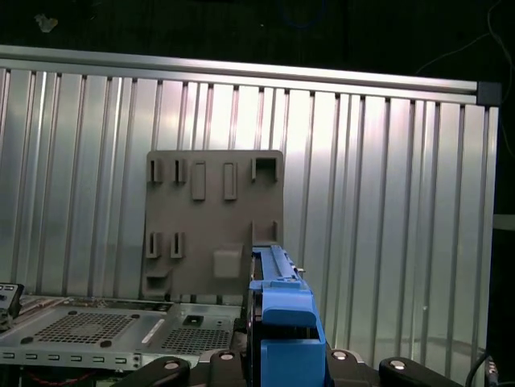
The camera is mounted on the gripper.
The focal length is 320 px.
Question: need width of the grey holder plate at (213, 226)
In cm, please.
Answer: 21 centimeters

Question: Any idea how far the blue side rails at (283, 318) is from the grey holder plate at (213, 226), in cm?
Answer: 38 centimeters

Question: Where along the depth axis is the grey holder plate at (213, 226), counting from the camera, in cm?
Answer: 48 centimeters

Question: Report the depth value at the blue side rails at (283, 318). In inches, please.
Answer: 4 inches

